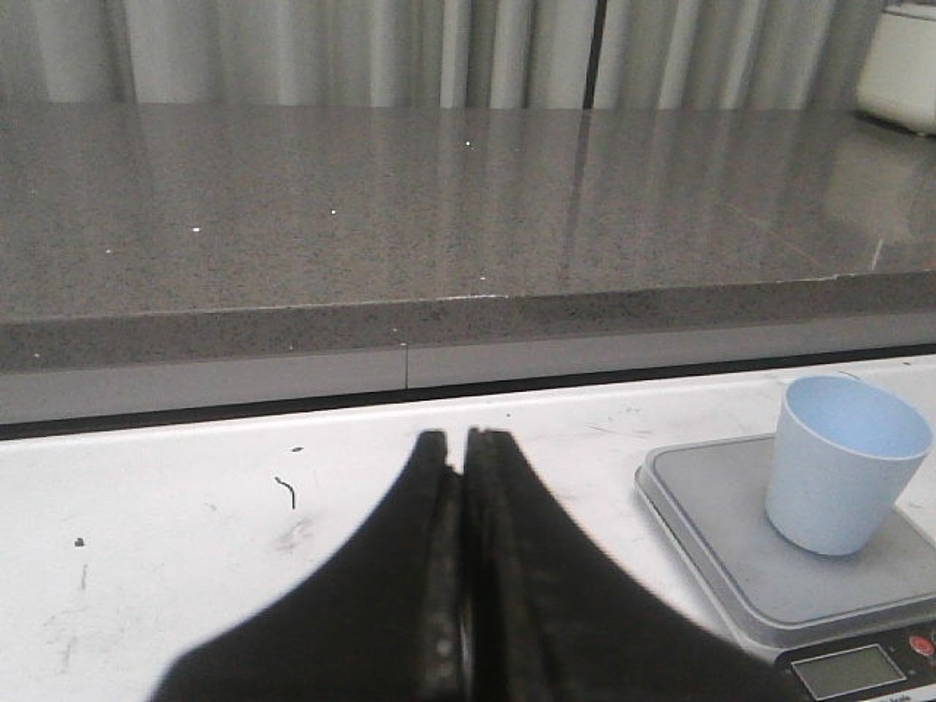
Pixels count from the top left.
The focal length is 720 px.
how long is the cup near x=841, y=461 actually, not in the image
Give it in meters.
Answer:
0.101
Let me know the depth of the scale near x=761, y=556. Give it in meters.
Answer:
0.410
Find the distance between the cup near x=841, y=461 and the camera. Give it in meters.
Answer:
0.370
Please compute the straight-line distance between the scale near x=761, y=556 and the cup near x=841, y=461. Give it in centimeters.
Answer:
7.7
